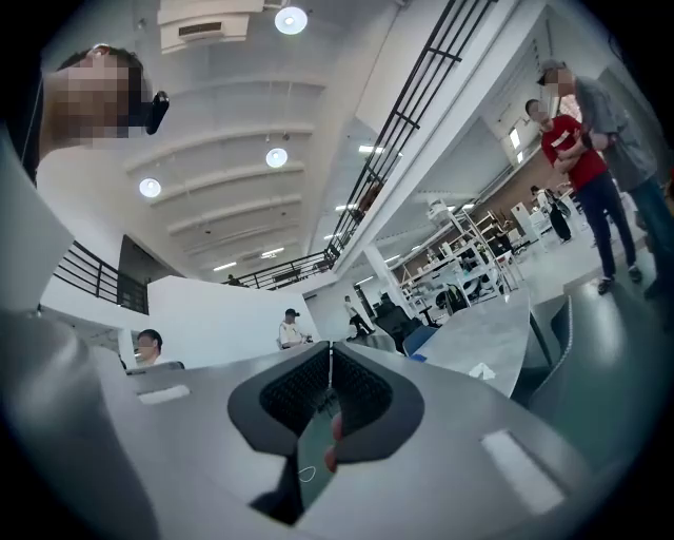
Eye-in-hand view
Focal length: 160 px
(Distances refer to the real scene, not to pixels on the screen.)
the spot at pixel (238,159) / the spot at pixel (357,140) distance ... 3.93 meters
the spot at pixel (249,129) z distance from camera ... 3.06 meters
distant one of the spot at pixel (357,140), the spot at pixel (193,284) ... the spot at pixel (357,140)
additional distance the spot at pixel (295,151) beyond the spot at pixel (238,159) ... 0.66 meters
the spot at pixel (301,141) depth (from camera) ... 4.25 meters
